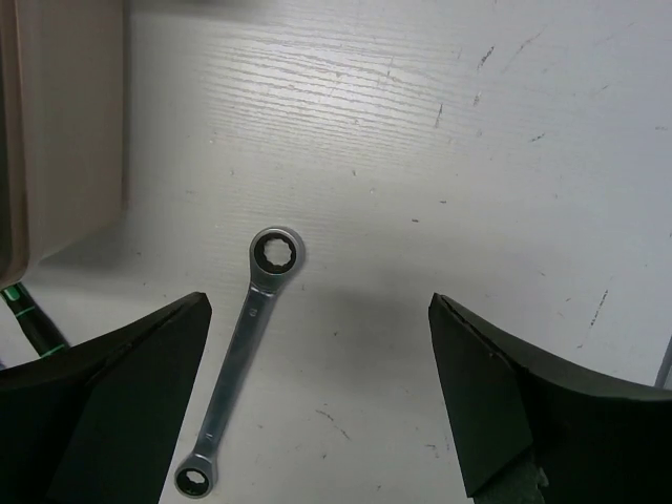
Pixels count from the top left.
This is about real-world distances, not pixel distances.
Distance between the point at [196, 156] and the point at [116, 69] please

approximately 0.069 meters

Find the depth of the point at [328, 335].

approximately 0.299 meters

depth from camera for the point at [112, 181]

approximately 0.268 meters

